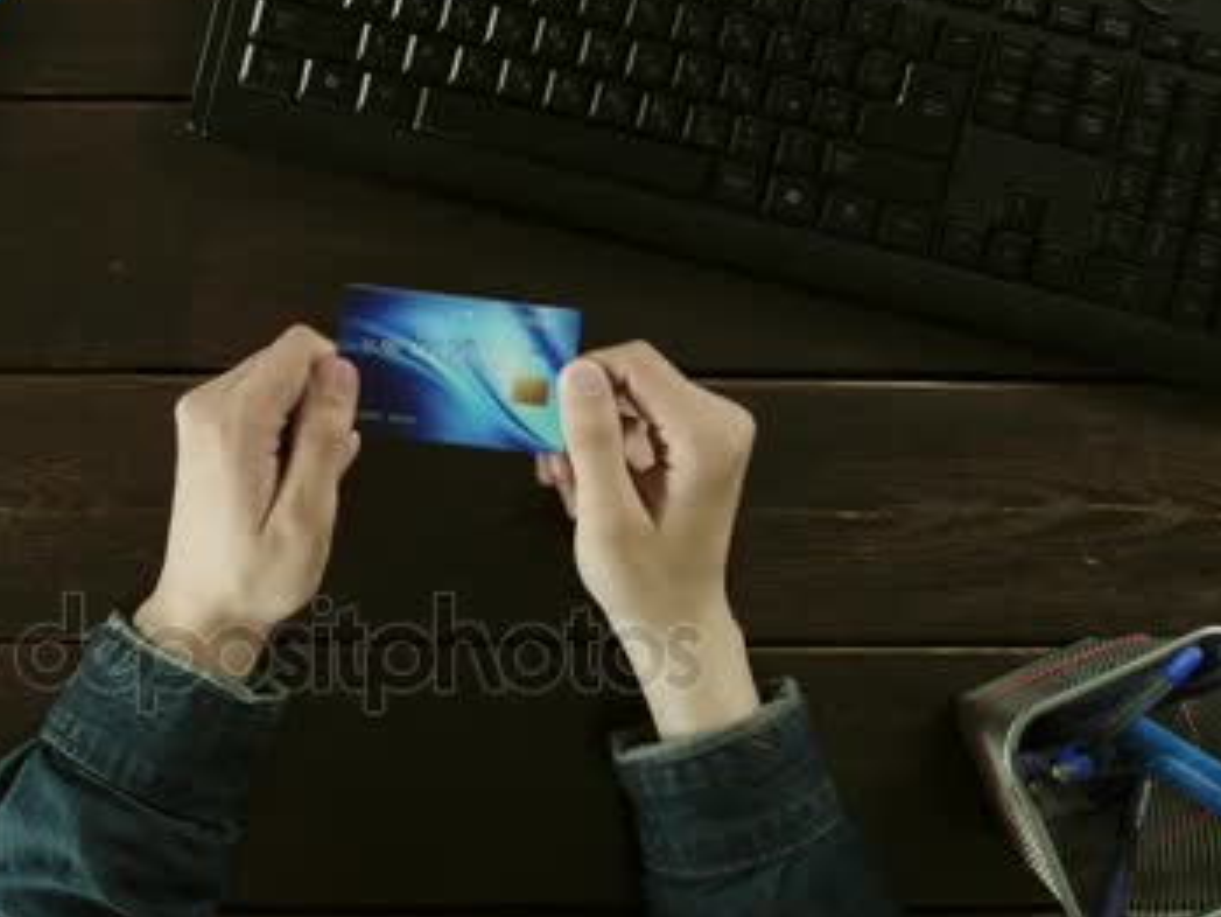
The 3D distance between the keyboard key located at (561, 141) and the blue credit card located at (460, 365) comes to 9.4 cm.
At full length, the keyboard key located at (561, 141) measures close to 11.1 cm.
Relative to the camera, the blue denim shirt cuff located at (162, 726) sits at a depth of 68.2 cm.
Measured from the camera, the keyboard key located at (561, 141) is 69.5 cm away.
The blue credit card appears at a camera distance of 71.5 cm.
